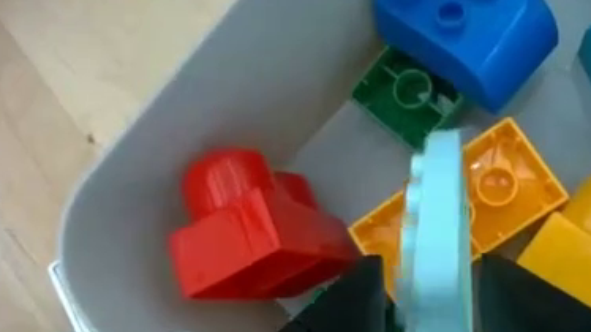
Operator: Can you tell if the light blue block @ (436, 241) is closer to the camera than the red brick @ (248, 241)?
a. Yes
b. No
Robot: a. Yes
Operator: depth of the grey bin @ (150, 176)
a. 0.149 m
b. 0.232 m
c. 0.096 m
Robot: a. 0.149 m
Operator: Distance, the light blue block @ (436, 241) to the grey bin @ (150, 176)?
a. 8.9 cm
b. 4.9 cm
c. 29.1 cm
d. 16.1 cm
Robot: a. 8.9 cm
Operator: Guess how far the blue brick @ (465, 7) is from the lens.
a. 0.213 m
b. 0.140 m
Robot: b. 0.140 m
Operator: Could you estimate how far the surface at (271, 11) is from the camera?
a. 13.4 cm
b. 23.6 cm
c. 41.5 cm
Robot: a. 13.4 cm
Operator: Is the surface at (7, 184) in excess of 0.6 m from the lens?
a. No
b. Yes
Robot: a. No
